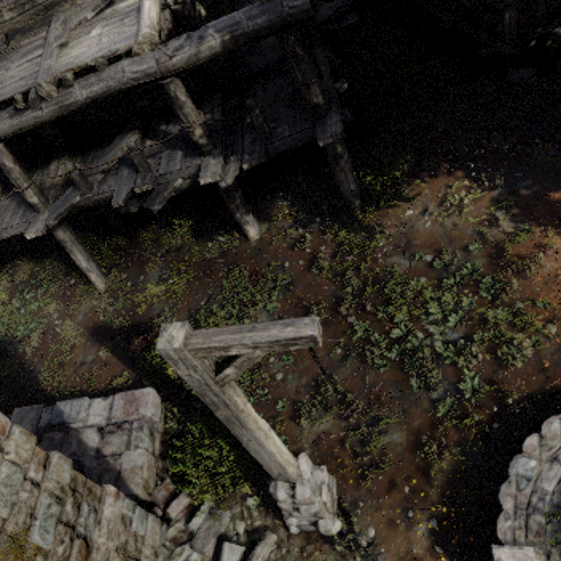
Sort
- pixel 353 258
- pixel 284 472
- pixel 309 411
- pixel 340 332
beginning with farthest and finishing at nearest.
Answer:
pixel 353 258 > pixel 340 332 > pixel 309 411 > pixel 284 472

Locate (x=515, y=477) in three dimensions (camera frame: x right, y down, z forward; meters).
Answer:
(2.89, 2.44, 7.34)

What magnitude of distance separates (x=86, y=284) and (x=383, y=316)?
782 centimetres

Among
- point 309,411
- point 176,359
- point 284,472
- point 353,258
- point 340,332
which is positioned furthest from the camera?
point 353,258

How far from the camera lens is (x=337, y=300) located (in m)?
10.4

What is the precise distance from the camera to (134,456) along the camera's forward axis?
9.13m

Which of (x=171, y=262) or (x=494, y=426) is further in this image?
(x=171, y=262)

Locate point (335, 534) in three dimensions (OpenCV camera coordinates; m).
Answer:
(0.70, 3.58, 7.93)

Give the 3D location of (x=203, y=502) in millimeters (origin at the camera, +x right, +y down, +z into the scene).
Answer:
(-1375, 3700, 8934)

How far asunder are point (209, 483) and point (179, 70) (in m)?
7.41

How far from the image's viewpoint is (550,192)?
10.1 metres

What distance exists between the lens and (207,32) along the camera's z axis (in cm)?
862

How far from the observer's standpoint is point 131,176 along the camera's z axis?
1077cm

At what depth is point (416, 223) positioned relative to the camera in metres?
10.8

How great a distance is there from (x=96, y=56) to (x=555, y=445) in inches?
374

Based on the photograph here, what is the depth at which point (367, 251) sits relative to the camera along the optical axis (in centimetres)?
1071

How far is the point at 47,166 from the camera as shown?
1230cm

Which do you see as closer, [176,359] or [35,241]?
[176,359]

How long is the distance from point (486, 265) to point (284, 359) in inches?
157

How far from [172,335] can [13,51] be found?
9181 millimetres

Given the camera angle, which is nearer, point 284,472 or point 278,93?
point 284,472

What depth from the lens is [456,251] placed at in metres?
9.90

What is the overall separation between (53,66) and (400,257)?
7.87 metres
